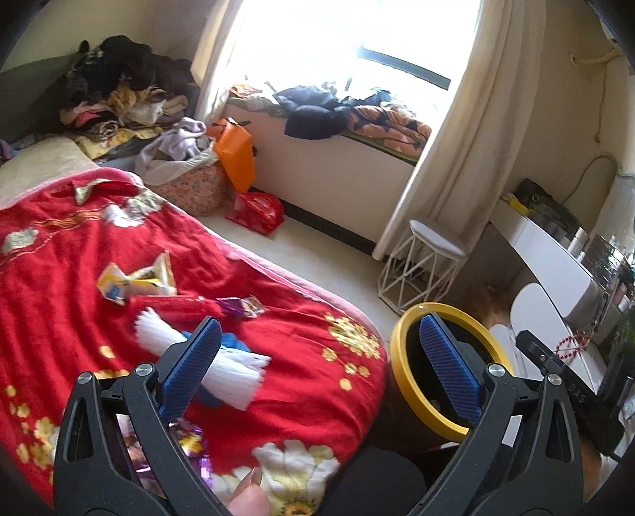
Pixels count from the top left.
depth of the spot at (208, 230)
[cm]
Around 38.9 centimeters.

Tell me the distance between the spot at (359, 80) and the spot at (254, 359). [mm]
About 2251 millimeters, straight-line.

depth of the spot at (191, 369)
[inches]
3.0 inches from the camera.

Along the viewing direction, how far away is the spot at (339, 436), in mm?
Its depth is about 199 millimeters.

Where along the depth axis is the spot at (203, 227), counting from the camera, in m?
The camera is 0.384 meters from the spot at (203, 227).

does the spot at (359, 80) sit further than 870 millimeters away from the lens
Yep

